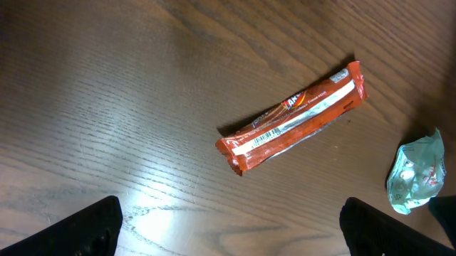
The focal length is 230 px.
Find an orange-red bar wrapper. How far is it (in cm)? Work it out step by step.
Location: (300, 116)
Endpoints: (227, 158), (363, 80)
Span in the image = √((363 − 227)² + (158 − 80)²) = 157 px
True span ≈ 17.1 cm
Distance from the camera = focal length × true span / span in the image = 230 × 17.1 / 157 = 25.1 cm
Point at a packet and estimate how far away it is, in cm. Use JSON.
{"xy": [418, 173], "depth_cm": 29.7}
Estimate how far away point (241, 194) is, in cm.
28.5
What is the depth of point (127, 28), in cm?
20.4
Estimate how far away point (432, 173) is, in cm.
29.4
